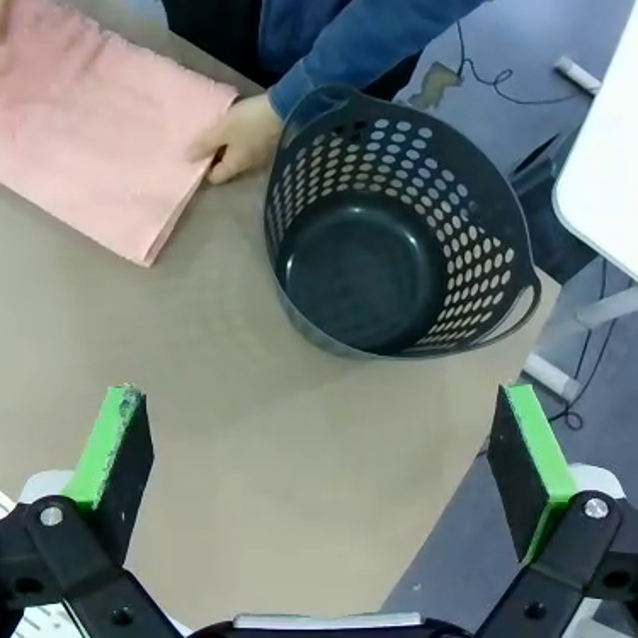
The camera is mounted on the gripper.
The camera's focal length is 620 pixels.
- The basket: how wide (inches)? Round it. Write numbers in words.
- Ten inches
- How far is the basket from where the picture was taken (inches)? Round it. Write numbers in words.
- Twenty-nine inches
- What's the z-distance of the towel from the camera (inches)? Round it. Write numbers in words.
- Twenty-nine inches
